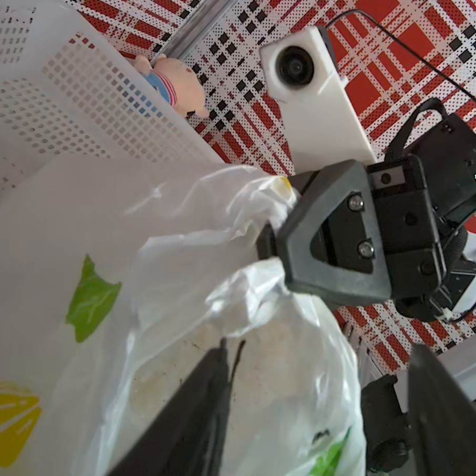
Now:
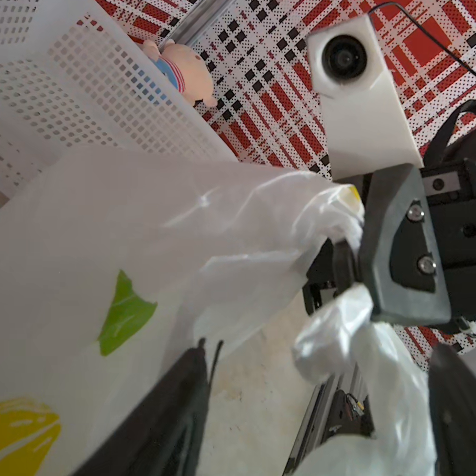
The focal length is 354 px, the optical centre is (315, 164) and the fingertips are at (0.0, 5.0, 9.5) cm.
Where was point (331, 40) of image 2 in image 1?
[282, 51]
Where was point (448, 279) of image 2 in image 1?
[390, 263]
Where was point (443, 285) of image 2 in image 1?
[383, 268]
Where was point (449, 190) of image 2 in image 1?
[395, 184]
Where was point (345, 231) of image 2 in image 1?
[270, 214]
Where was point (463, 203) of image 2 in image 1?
[405, 195]
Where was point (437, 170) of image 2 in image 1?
[386, 165]
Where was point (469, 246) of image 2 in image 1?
[410, 233]
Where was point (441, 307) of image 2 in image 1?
[378, 287]
